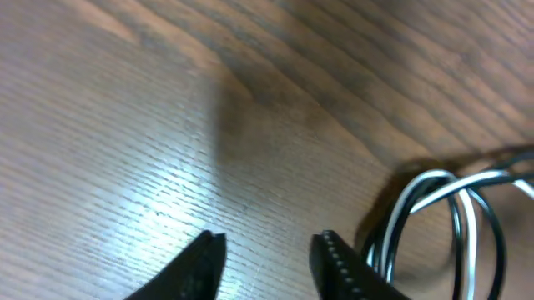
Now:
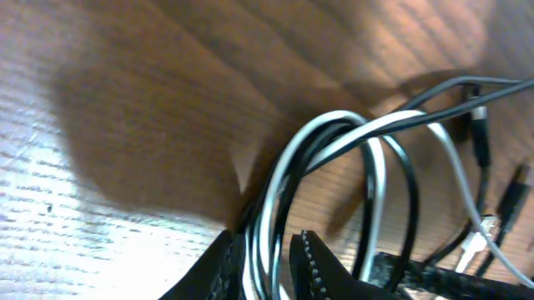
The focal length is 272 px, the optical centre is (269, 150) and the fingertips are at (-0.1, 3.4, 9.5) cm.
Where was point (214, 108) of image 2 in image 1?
[340, 159]
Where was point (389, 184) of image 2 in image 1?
[480, 234]
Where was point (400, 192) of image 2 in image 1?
[486, 241]
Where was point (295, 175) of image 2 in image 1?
[403, 216]
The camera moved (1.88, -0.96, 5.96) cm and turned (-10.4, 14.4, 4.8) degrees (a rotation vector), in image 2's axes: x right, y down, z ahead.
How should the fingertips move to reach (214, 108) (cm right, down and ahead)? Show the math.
In image 1: (340, 159)
Lens distortion: small
With the camera's turn undone = (340, 159) rotated by (10.4, -14.4, -4.8) degrees = (269, 107)
Parallax in x = 269 - 214 = 55 px
Pixels from centre = 269 - 269 = 0 px
Depth = (focal length * move right - pixels from centre * move ahead) / parallax = (272 * 1.88 - 0 * 5.96) / 55 = (511.36 - 0) / 55 = 511.36 / 55 = 9.3 cm
Right of the camera = (x - centre x) * depth / focal length = (214 - 269) * 9.3 / 272 = -1.9 cm
Down from the camera = (y - centre y) * depth / focal length = (108 - 150) * 9.3 / 272 = -1.4 cm
From the fingertips = (right, down, depth) - fingertips = (-1.9, -1.4, 9.3) - (-0.1, 3.4, 9.5) = (-1.8, -4.8, -0.2) cm
Between the fingers? no
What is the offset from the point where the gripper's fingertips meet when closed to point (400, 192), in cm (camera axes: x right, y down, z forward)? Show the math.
In image 1: (486, 241)
Lens distortion: small
With the camera's turn undone = (486, 241) rotated by (10.4, -14.4, -4.8) degrees = (390, 167)
Parallax in y = 167 - 192 = -25 px
Pixels from centre = 167 - 150 = 17 px
Depth = (focal length * move down - pixels from centre * move ahead) / parallax = (272 * (-0.96) - 17 * 5.96) / (-25) = (-261.12 - 101.32) / (-25) = -362.44 / (-25) = 14.5 cm
Right of the camera = (x - centre x) * depth / focal length = (400 - 269) * 14.5 / 272 = 7.0 cm
Down from the camera = (y - centre y) * depth / focal length = (192 - 150) * 14.5 / 272 = 2.2 cm
From the fingertips = (right, down, depth) - fingertips = (7.0, 2.2, 14.5) - (-0.1, 3.4, 9.5) = (7.1, -1.2, 5.0) cm
Between the fingers? no
